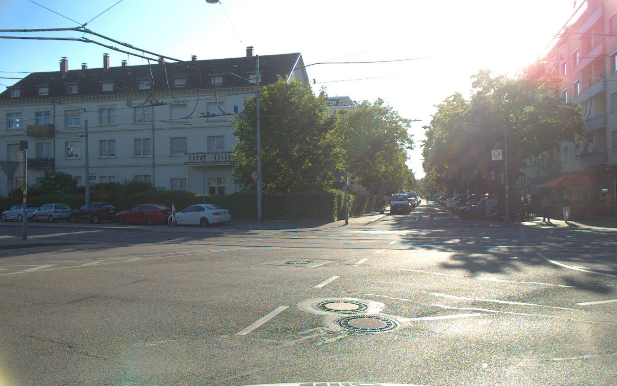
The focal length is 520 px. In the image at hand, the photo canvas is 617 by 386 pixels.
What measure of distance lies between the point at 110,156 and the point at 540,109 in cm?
4613

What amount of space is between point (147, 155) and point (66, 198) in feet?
45.0

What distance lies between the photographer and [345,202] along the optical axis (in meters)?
39.4

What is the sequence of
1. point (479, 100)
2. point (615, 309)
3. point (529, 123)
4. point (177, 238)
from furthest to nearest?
point (479, 100), point (529, 123), point (177, 238), point (615, 309)

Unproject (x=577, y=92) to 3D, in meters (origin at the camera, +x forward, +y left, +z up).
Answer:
(48.04, -24.49, 8.57)

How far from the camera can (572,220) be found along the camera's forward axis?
103 feet

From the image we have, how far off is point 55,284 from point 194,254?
5648 mm

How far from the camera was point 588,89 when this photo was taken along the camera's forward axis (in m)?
43.6

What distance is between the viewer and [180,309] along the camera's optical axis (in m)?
6.78

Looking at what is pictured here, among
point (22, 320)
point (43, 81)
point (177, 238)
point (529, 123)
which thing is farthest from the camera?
point (43, 81)

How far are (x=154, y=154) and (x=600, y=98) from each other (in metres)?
44.4

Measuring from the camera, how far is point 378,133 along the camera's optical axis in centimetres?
7181

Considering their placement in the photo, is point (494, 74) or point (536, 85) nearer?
point (536, 85)

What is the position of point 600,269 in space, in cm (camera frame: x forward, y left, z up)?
(1044, -578, -153)

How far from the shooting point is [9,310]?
269 inches

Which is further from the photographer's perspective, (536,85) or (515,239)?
(536,85)

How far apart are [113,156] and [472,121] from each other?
41891mm

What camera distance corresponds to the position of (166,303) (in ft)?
23.6

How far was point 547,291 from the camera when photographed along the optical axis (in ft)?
27.4

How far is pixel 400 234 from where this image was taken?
21.2 metres

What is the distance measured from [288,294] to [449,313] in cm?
245

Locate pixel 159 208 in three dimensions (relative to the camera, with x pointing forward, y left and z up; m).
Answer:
(36.21, 10.77, -1.23)

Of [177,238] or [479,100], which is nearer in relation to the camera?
[177,238]
